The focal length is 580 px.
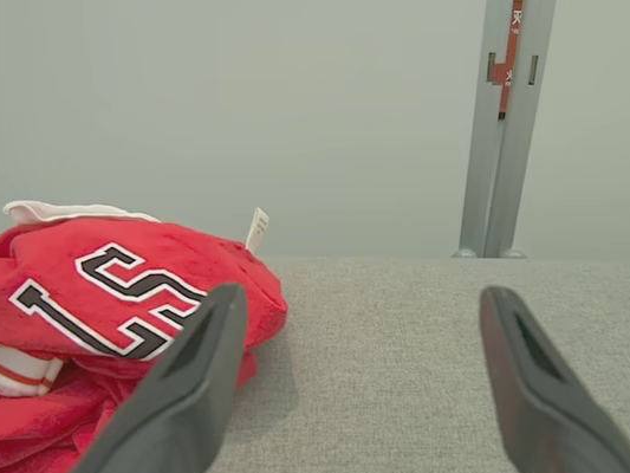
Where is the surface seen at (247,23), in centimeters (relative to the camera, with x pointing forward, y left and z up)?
(69.1, 7.8, 24.7)

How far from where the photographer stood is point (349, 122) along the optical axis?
0.729 meters

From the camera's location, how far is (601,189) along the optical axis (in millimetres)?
748

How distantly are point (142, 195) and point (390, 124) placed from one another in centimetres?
33.5

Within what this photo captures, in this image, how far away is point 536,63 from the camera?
695mm

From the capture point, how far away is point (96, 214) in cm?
29.9

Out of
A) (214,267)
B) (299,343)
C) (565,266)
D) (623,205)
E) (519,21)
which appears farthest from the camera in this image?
(623,205)

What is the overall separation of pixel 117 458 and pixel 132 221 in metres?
0.235

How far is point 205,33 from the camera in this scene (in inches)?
27.48

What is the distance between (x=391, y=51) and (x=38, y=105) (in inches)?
17.23

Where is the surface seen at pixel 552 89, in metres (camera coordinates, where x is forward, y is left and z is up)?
(0.704, -0.291, 0.180)

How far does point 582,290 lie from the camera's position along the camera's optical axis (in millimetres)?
420

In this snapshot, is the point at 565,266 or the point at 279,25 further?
the point at 279,25

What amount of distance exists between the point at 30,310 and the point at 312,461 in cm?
14.3

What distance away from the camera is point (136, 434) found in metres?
0.073

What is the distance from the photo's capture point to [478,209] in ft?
2.522

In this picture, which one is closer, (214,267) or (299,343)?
(214,267)

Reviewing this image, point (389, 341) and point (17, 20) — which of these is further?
point (17, 20)

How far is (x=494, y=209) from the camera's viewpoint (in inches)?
30.27

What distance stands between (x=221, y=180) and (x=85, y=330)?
0.526m

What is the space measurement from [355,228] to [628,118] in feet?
1.218

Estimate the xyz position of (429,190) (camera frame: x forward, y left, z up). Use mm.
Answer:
(759, -151, 59)

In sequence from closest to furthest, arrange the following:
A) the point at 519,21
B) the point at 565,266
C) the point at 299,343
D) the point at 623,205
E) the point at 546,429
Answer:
the point at 546,429 → the point at 299,343 → the point at 565,266 → the point at 519,21 → the point at 623,205
